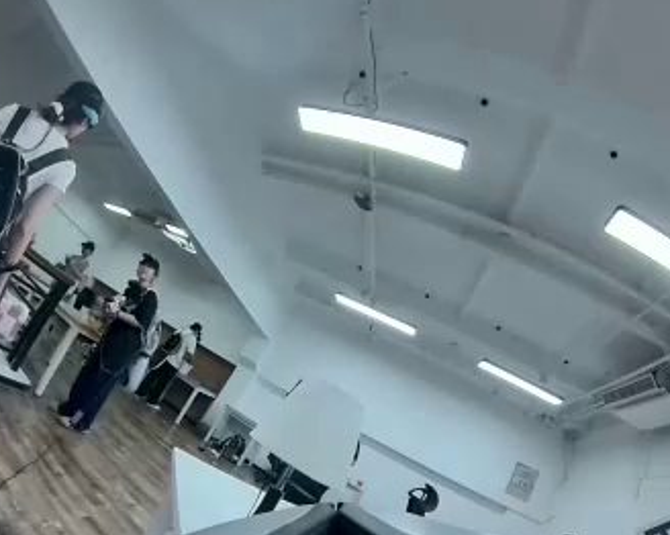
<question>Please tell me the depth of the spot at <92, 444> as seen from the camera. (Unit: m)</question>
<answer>1.801</answer>
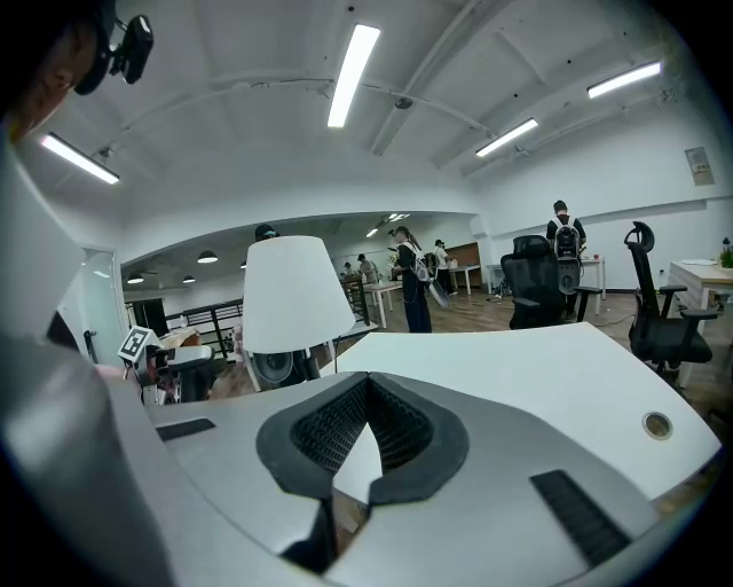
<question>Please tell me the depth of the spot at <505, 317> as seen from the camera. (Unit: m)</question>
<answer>2.337</answer>
